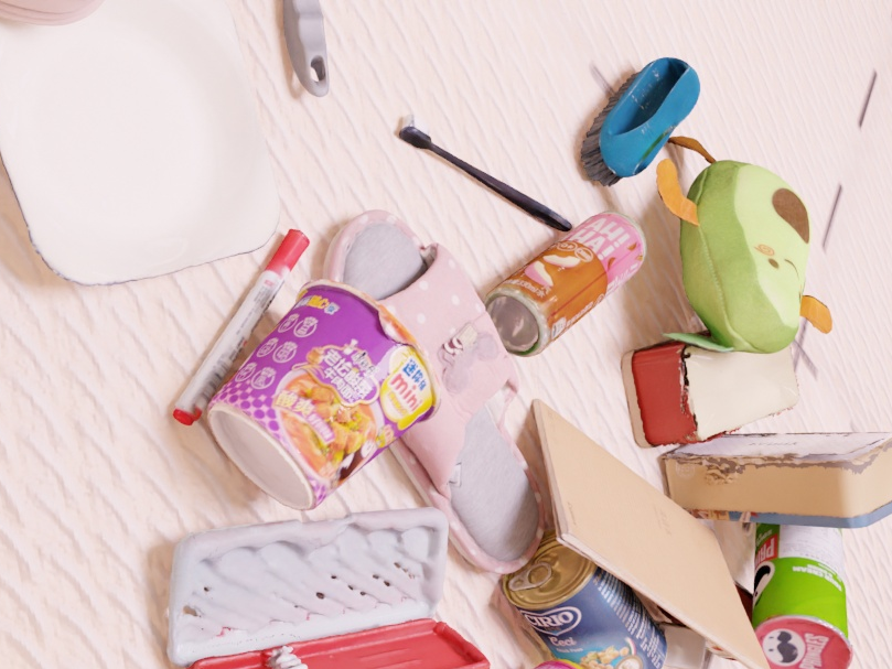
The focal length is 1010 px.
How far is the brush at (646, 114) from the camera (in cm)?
82.7
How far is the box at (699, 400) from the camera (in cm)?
86.0
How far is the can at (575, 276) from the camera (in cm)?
75.8
